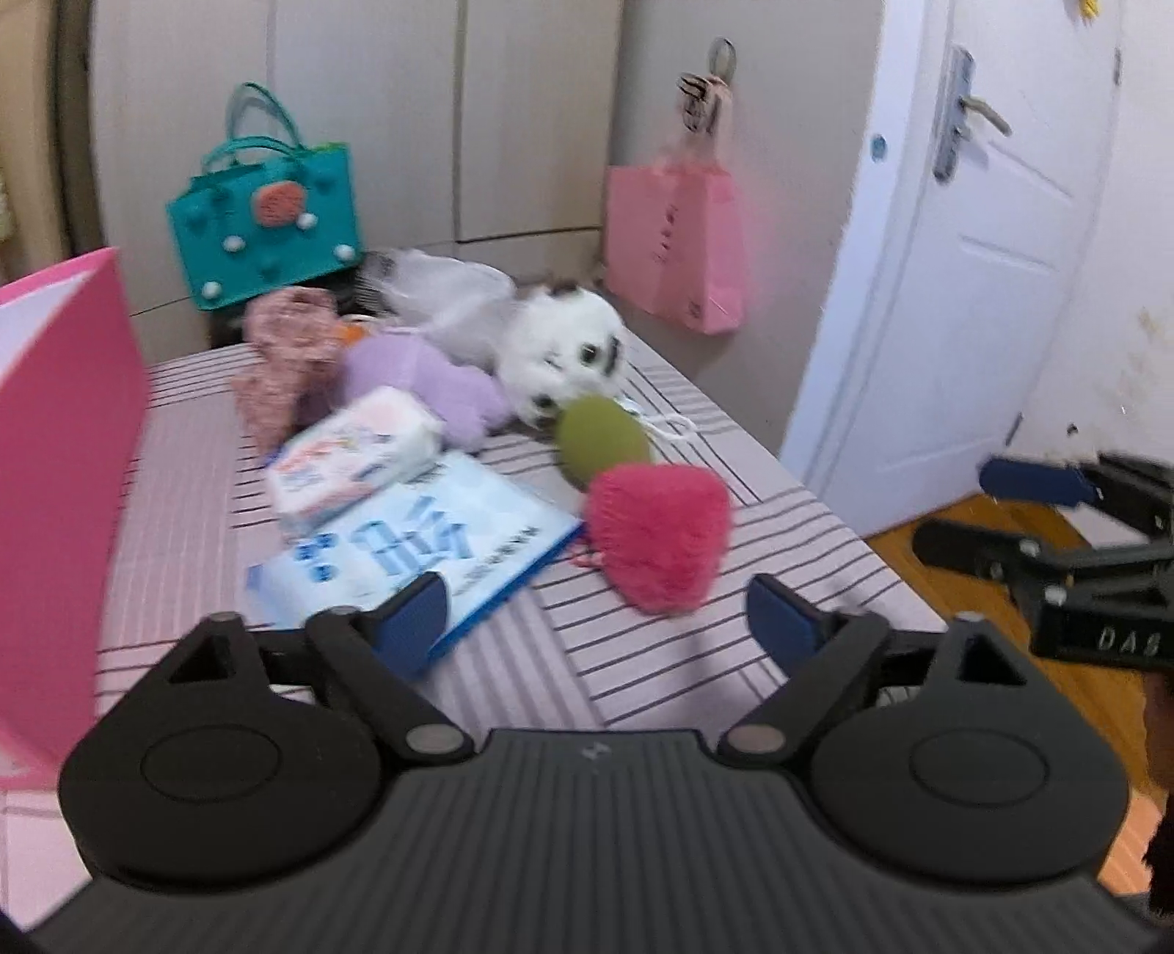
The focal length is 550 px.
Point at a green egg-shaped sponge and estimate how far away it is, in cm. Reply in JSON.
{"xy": [596, 435], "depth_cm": 24.8}
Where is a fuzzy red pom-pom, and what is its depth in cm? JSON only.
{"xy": [658, 521], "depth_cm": 20.2}
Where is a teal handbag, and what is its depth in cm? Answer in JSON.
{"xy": [250, 227], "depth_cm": 66.1}
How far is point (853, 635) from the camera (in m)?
0.09
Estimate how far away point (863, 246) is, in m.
0.67
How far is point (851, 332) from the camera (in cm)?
75.6
